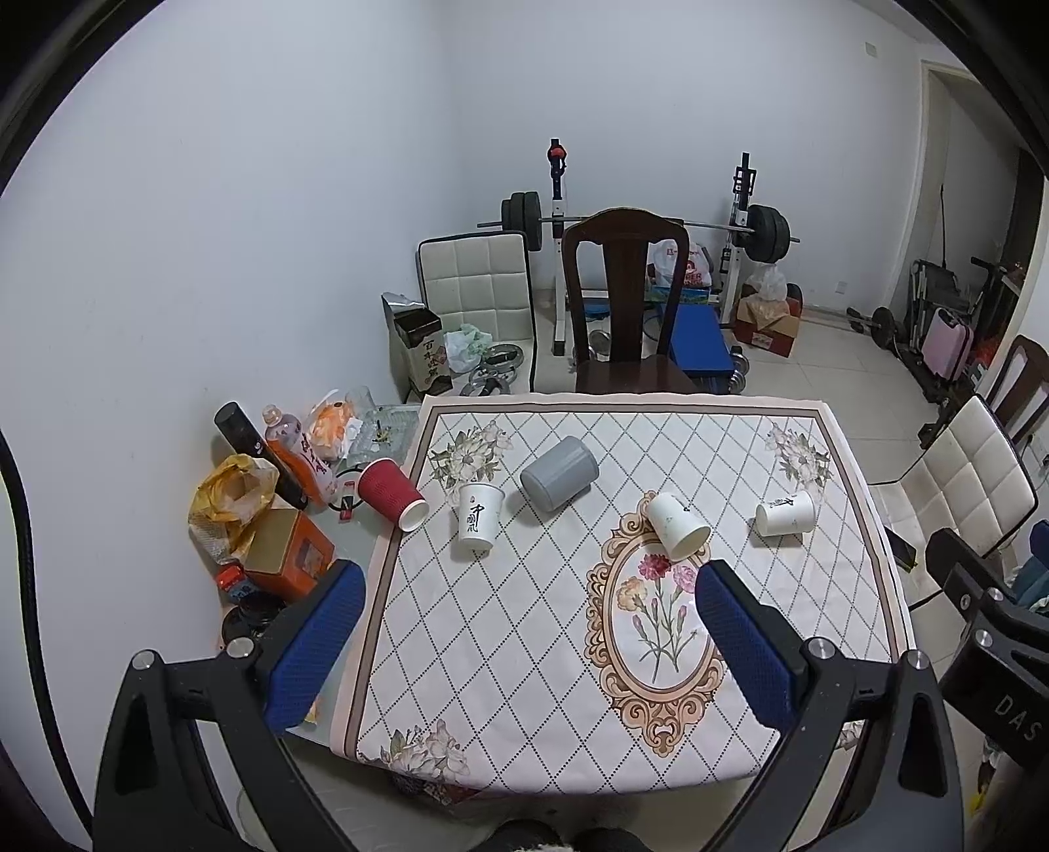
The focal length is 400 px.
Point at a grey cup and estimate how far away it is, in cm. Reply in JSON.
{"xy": [559, 474], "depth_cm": 61.2}
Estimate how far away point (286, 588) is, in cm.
51.6
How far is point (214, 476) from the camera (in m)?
0.49
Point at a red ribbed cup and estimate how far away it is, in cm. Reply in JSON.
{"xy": [391, 493], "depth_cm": 62.3}
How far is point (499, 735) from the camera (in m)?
0.42
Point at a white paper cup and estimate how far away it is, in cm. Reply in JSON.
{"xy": [679, 526], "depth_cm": 53.7}
